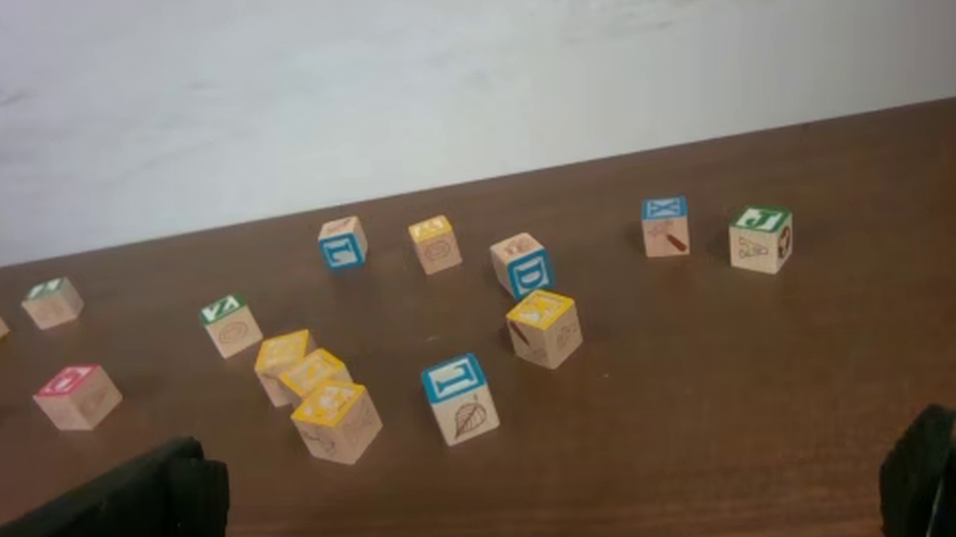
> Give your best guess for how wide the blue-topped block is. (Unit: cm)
3.0 cm
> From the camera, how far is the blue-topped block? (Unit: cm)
32.7 cm
